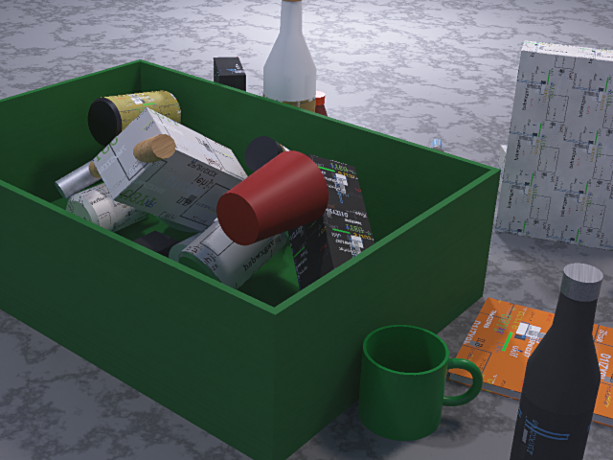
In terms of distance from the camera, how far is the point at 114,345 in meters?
0.921

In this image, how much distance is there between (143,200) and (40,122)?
0.320 metres

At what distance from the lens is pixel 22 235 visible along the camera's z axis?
95.8cm

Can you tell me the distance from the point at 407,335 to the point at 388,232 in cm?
27.0

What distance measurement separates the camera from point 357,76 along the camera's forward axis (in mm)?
1856

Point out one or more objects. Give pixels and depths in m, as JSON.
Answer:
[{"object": "box", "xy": [170, 179], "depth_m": 0.991}, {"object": "cup", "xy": [274, 199], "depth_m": 0.920}]

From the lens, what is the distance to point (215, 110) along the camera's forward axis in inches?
50.30

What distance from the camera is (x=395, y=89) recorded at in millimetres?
1788

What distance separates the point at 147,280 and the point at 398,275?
0.250 metres

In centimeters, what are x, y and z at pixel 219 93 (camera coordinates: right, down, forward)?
(-12.1, -19.0, 125.9)

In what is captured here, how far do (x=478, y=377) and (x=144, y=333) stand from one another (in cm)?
32.7

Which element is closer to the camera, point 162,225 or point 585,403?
point 585,403

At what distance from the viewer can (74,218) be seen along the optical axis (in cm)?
88.8

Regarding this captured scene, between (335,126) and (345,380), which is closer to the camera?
(345,380)

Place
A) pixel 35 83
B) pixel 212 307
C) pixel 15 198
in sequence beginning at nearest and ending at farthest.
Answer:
pixel 212 307, pixel 15 198, pixel 35 83

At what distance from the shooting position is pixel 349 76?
6.082 feet

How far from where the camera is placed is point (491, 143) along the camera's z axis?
1553 millimetres

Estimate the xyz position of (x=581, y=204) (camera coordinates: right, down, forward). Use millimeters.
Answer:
(368, -34, 1206)
